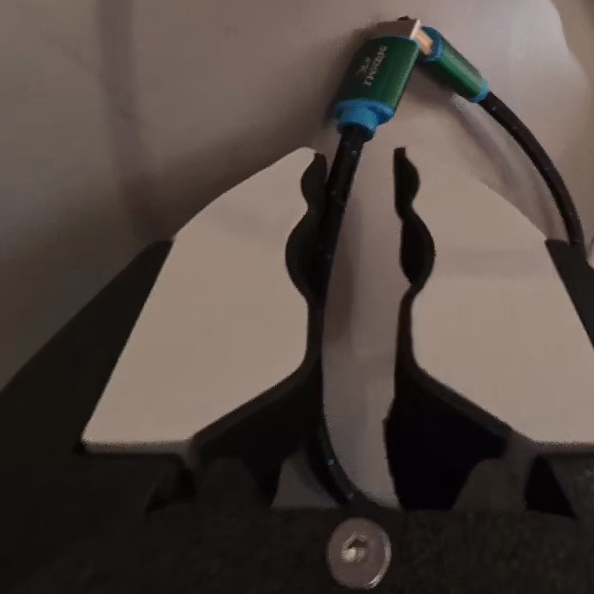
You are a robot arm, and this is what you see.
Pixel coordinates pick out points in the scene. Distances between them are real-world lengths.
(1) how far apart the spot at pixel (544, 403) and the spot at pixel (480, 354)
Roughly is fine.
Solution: That's roughly 1 centimeter.
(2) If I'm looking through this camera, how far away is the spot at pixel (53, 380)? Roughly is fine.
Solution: It's about 8 centimeters away.
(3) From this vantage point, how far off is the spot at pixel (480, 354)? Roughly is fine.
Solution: About 7 centimeters.
